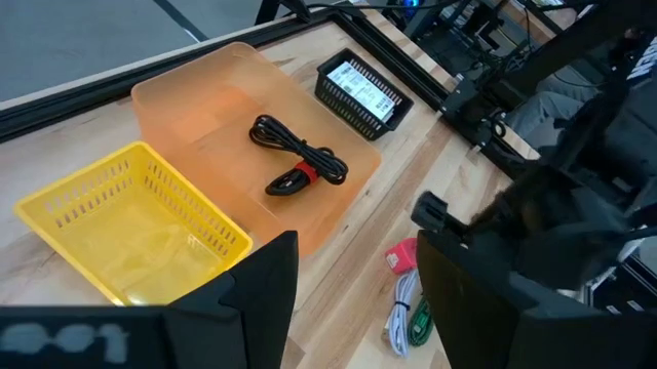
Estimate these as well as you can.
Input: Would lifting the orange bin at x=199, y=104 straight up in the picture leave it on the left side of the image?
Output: yes
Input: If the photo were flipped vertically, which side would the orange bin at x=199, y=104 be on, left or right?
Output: left
